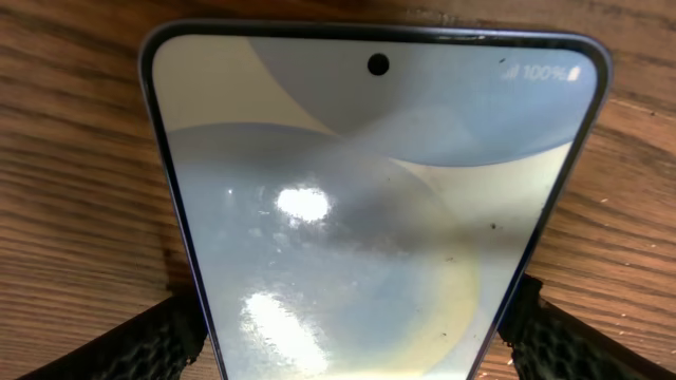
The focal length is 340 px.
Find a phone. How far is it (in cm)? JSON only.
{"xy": [370, 144], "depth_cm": 6.1}
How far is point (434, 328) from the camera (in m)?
0.090
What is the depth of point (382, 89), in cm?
5.6
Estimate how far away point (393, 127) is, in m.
0.059
